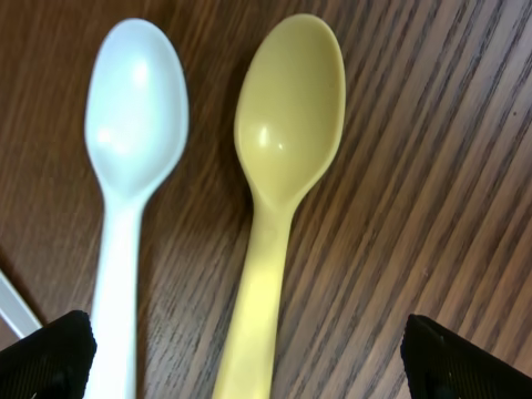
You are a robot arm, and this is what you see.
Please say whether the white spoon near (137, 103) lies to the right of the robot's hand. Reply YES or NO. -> NO
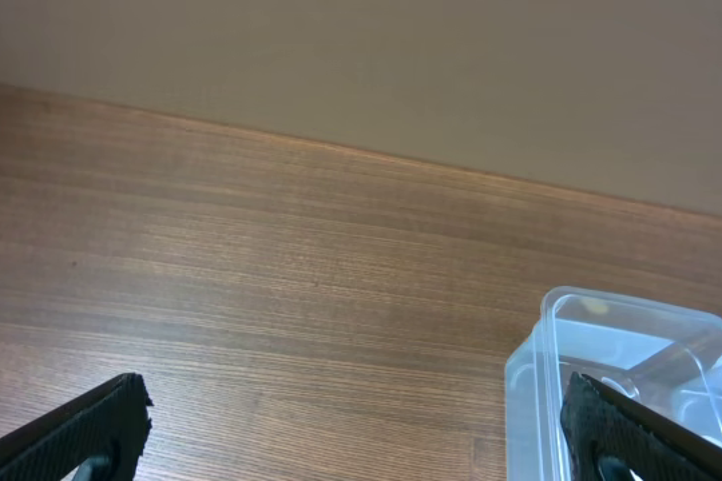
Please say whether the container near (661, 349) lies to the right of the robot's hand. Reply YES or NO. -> YES
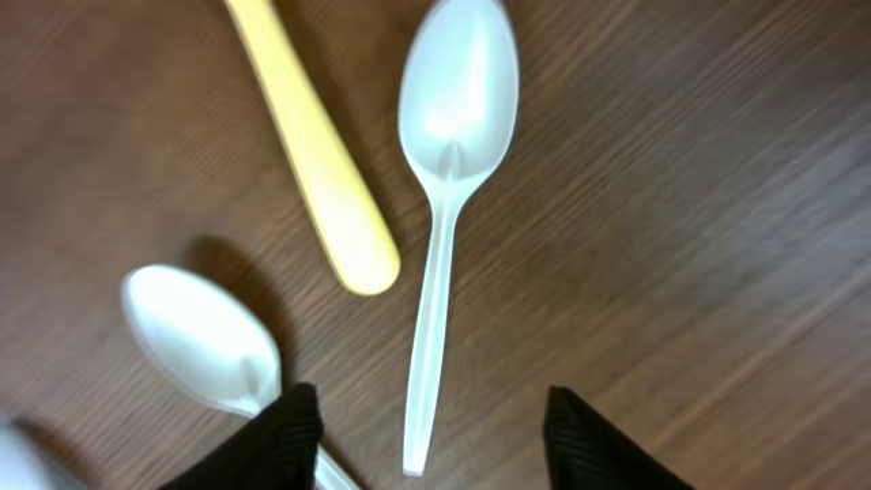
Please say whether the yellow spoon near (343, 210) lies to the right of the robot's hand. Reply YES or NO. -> NO
